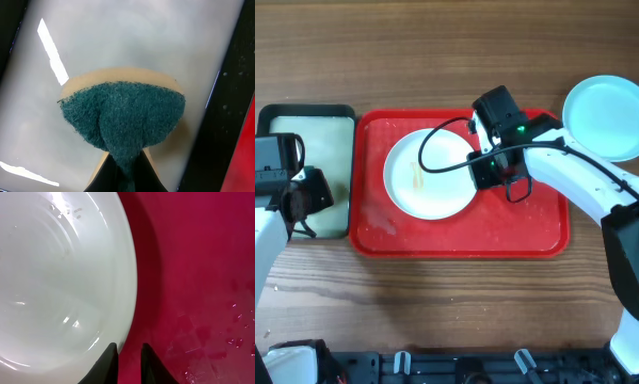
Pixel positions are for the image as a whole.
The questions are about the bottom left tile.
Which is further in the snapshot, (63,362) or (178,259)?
(63,362)

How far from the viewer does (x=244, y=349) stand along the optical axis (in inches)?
4.14

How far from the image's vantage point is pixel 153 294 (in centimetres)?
10.8

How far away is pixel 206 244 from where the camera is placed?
9.6 centimetres

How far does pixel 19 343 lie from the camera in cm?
13.8

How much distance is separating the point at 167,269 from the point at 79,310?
64mm

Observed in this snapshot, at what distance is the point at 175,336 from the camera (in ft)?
0.367

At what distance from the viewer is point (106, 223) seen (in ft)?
0.338

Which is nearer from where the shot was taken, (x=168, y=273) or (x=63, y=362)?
(x=168, y=273)

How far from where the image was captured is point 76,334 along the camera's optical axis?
4.89 inches

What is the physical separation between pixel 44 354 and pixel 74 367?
0.088 ft

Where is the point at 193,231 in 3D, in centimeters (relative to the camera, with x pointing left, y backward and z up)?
(-3.8, -9.6, 3.2)

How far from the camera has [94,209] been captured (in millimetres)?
102

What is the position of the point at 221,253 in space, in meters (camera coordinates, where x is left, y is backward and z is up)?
(-0.053, -0.096, 0.019)

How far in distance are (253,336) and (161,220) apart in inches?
3.48

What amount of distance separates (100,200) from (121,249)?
31 millimetres

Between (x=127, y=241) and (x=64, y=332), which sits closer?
(x=127, y=241)
